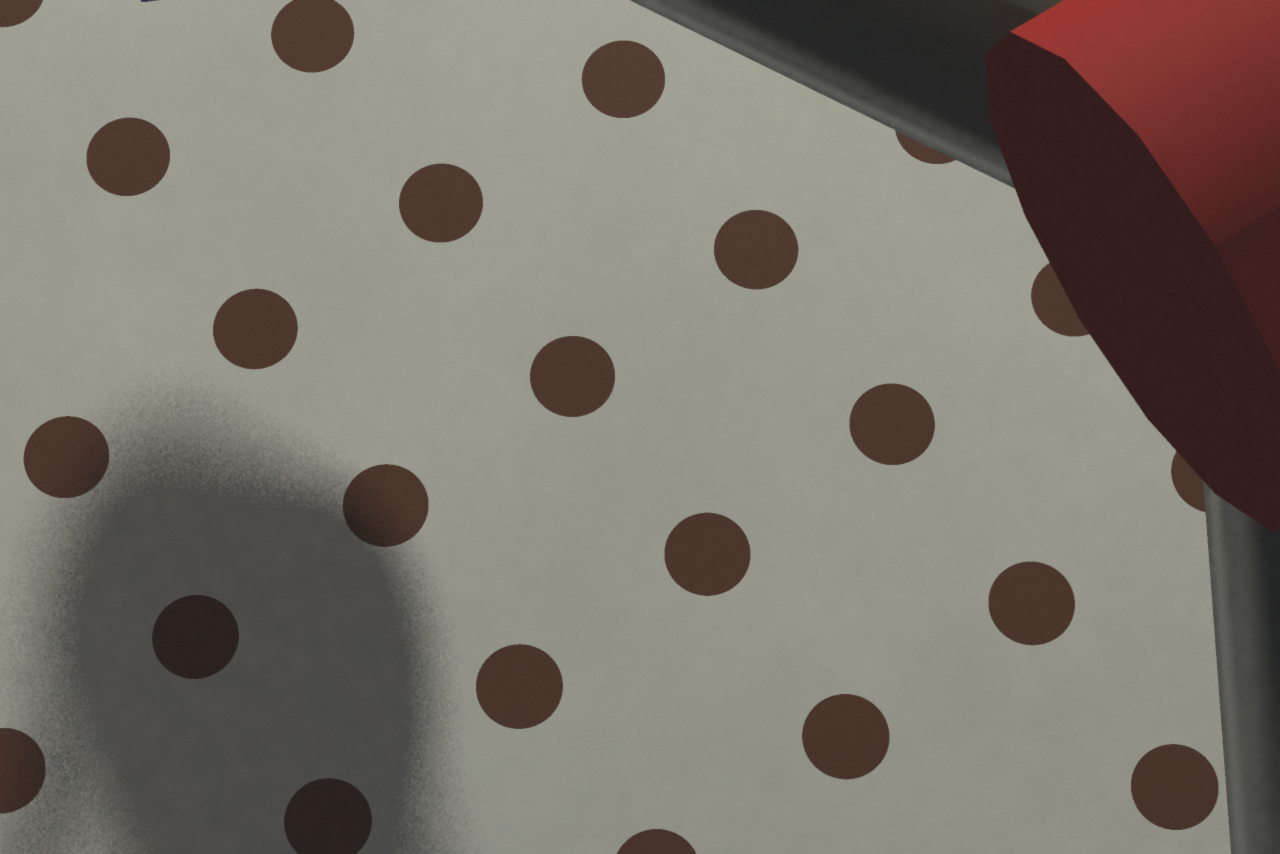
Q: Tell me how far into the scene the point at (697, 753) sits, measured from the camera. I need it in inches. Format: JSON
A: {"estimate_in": 40.8}
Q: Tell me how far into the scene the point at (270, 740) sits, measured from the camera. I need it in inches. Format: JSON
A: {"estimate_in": 40.8}
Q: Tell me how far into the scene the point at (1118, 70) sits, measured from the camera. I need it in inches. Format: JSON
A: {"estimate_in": 16.7}
